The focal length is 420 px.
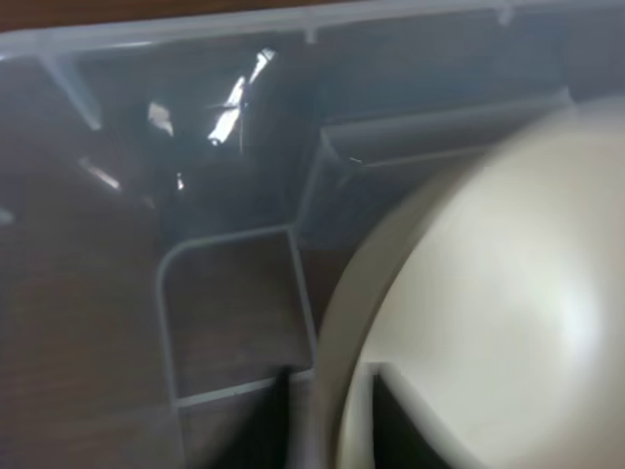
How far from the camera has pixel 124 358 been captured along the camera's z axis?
199mm

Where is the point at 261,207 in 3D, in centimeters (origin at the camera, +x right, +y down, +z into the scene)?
(-2.3, -1.2, 19.0)

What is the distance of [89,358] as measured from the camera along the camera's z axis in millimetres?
198

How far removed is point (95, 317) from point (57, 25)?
0.546 ft

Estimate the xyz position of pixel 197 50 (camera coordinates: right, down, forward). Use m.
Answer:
(-0.025, -0.040, 0.093)

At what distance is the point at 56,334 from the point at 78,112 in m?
0.139

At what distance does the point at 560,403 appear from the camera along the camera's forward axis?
154mm

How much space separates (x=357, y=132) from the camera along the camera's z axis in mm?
130

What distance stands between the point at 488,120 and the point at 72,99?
4.79 inches

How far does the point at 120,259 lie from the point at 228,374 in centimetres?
7.8

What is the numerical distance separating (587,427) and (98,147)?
19.0cm

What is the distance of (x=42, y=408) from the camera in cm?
19.1

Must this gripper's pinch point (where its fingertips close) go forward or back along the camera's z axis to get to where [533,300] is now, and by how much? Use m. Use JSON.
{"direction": "forward", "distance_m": 0.057}

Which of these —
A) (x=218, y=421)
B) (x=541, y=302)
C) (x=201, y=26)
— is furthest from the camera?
(x=218, y=421)

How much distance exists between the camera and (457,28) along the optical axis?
10.3cm

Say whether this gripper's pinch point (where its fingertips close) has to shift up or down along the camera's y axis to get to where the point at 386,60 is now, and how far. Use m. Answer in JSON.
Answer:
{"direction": "up", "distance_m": 0.078}

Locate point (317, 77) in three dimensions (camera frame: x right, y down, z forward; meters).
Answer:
(0.001, -0.040, 0.107)

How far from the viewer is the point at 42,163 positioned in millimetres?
105

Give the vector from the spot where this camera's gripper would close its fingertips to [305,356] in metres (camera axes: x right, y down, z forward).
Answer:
(-0.004, 0.025, 0.109)

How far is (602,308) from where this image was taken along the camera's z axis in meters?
0.155

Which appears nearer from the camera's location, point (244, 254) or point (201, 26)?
point (201, 26)

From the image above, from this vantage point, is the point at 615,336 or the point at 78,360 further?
the point at 78,360

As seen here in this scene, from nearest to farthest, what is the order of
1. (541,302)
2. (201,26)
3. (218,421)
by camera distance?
(201,26)
(541,302)
(218,421)

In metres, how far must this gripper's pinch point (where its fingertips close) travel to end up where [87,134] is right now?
0.085

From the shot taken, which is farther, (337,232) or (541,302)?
(337,232)

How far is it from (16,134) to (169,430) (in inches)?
5.86

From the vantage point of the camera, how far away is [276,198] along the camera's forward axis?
0.590ft
